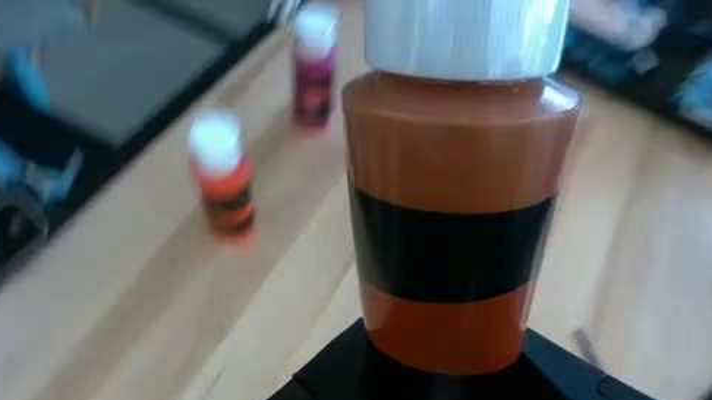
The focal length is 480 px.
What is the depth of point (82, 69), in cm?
136.9
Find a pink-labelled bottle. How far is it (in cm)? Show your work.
Location: (318, 44)
Endpoints: (295, 67), (335, 68)
Size in pixels = √((335 − 295)² + (68 − 67)²) = 40 px
Real size ≈ 2.9 cm
Distance from the camera = focal length × real size ÷ size in pixels = 480 × 2.9 ÷ 40 = 34.8 cm
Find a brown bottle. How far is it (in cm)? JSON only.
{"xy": [462, 122], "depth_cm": 6.0}
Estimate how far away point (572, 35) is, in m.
0.51
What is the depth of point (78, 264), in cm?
32.1
